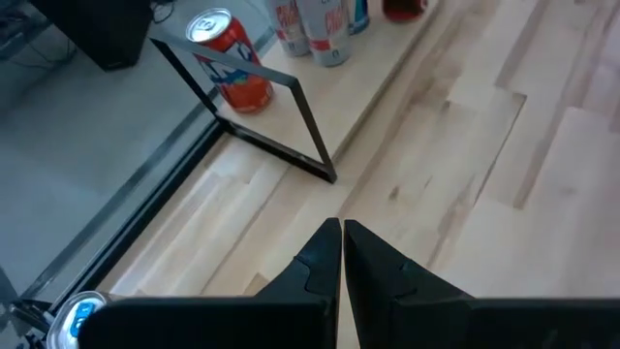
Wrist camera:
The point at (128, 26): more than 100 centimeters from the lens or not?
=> Yes
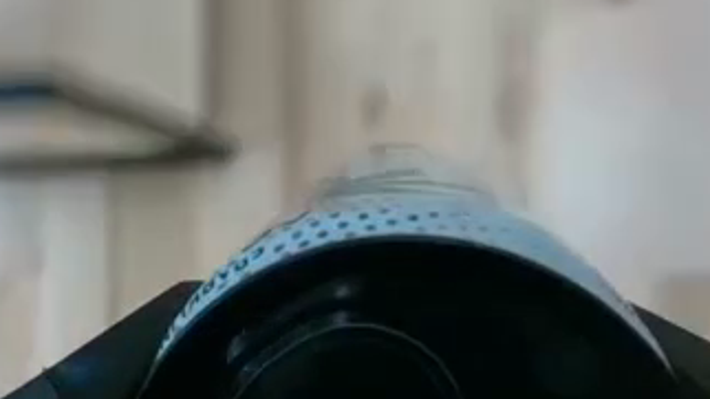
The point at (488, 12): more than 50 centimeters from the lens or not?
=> No
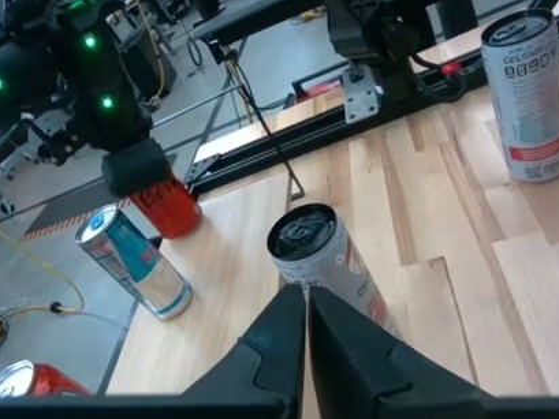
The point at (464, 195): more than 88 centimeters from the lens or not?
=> No
